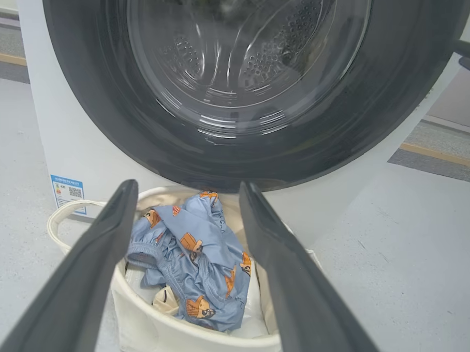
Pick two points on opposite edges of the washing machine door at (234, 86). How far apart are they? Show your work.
Actual size ≈ 48.1 cm
Edges: (69, 86), (431, 86)
Size in the image = 431 − 69 = 362 px
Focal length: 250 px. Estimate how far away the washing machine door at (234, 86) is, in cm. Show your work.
Depth = focal length × actual size / size in the image = 250 × 48.1 / 362 = 33.2 cm
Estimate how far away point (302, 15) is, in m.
0.331
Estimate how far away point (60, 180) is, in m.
0.547
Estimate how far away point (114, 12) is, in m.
0.326
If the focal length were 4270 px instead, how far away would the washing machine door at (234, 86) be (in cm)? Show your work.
Depth = focal length × actual size / size in the image = 4270 × 48.1 / 362 = 567.4 cm
